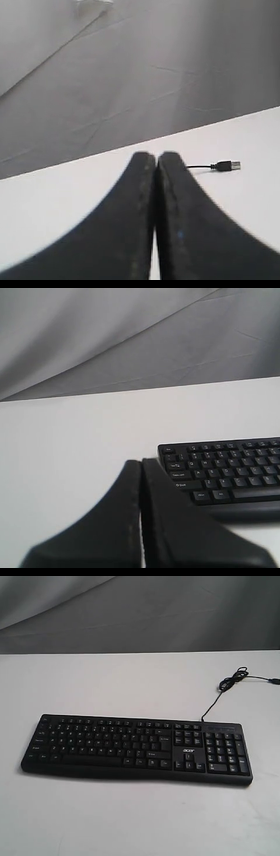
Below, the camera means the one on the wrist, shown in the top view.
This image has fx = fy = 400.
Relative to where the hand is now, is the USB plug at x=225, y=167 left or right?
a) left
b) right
b)
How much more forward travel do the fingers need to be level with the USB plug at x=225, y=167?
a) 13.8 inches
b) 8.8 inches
a)
